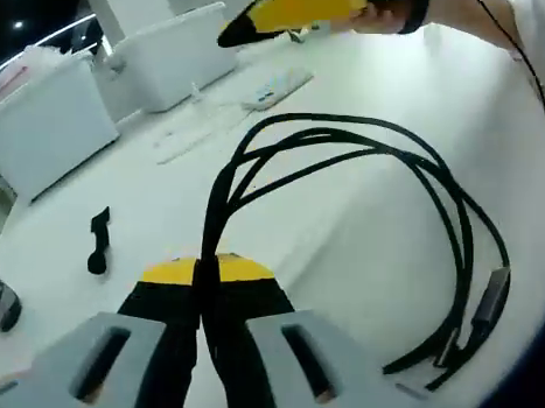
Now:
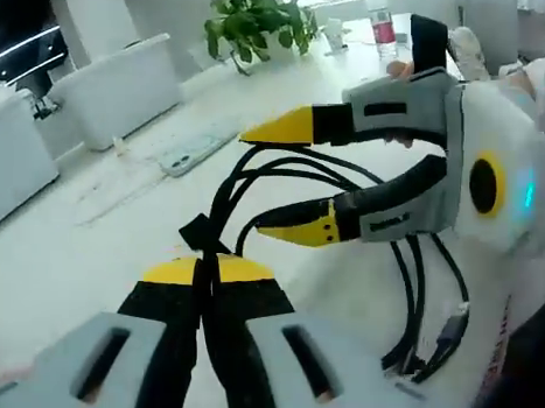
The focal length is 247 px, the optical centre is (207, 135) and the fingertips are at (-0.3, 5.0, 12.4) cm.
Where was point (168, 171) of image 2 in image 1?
[254, 106]
